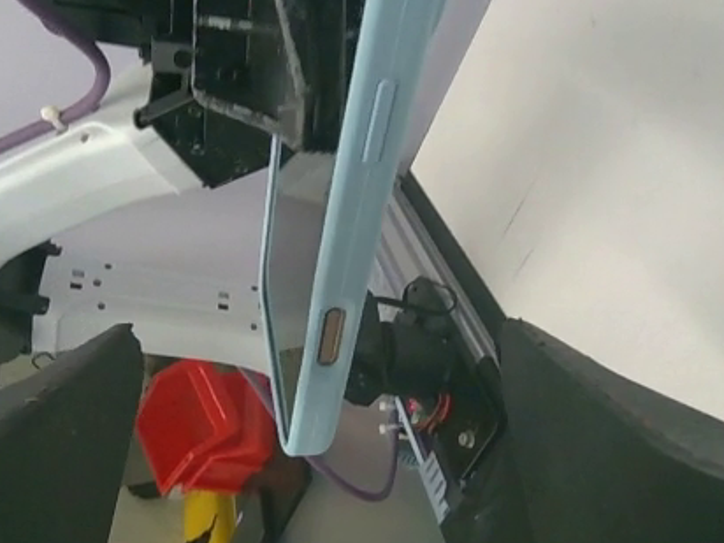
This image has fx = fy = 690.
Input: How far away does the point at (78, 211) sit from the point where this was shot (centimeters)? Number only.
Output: 38.4
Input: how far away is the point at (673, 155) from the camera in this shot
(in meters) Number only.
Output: 0.430
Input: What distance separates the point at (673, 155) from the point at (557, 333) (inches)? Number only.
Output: 5.6
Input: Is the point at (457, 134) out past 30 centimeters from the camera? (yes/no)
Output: yes
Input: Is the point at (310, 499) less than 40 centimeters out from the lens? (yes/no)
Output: no
